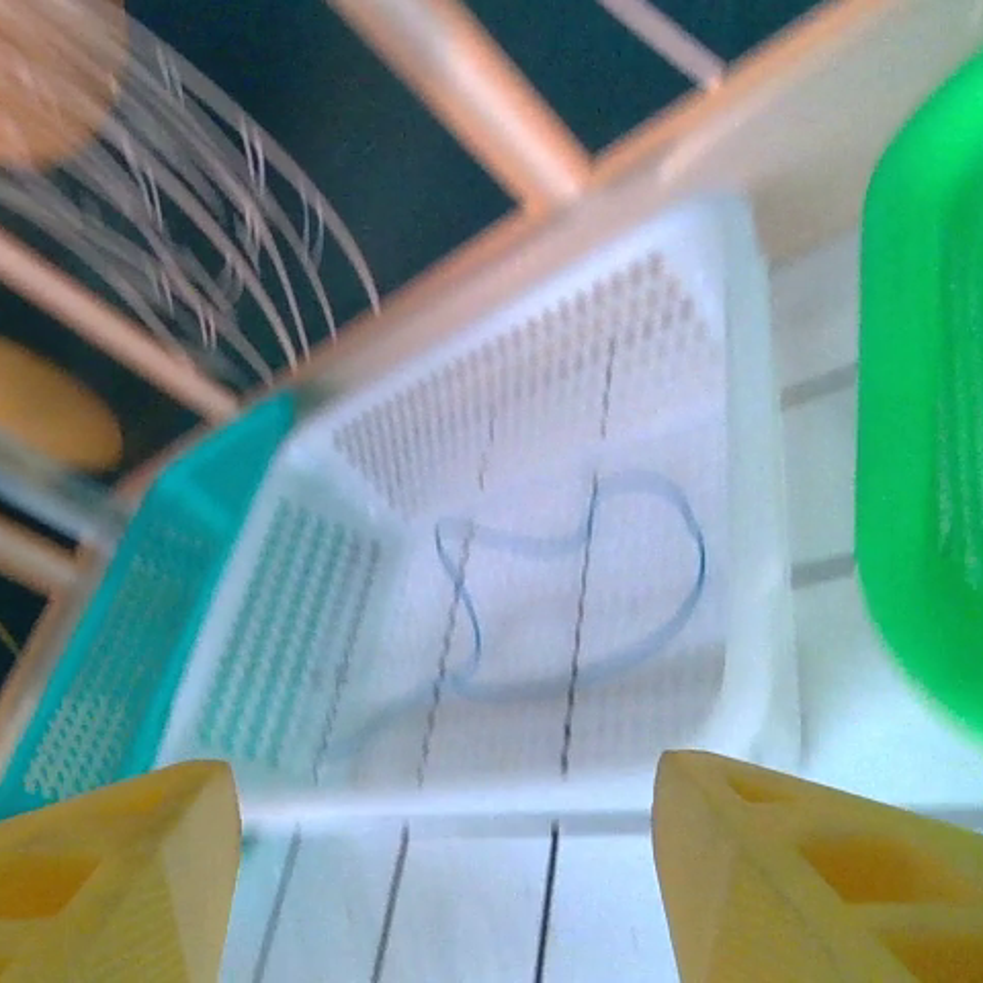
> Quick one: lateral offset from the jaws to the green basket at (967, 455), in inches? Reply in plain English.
The lateral shift required before the jaws line up with the green basket at (967, 455) is 6.1in right.
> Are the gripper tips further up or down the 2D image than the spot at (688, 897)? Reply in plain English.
In the 2D image, the gripper tips appear further up.
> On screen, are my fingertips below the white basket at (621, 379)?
Yes.
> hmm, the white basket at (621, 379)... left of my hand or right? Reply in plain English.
Horizontally, the white basket at (621, 379) is offset from the gripper to the right.
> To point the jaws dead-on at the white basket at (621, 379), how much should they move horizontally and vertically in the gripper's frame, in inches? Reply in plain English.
In the gripper's own frame, pointing the fingers straight at the white basket at (621, 379) calls for a shift of 4.0in right and 2.4in down.
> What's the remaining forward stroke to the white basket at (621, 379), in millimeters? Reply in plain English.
The remaining forward travel before the fingers are even with the white basket at (621, 379) is 342mm.
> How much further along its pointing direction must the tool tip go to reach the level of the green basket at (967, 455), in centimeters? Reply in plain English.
Along the gripper's pointing direction, the green basket at (967, 455) lies ahead of the fingertips by 14.7cm.
